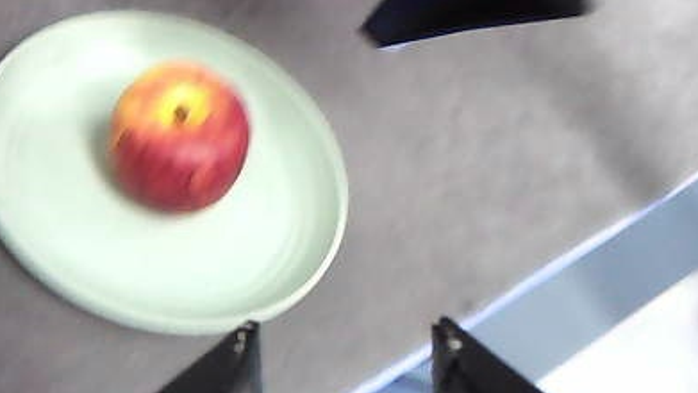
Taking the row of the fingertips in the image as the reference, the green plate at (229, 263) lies above it.
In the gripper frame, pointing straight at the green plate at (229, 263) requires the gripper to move down.
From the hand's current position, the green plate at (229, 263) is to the left.
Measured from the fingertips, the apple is 27.8 centimetres away.
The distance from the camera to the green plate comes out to 43.7 centimetres.
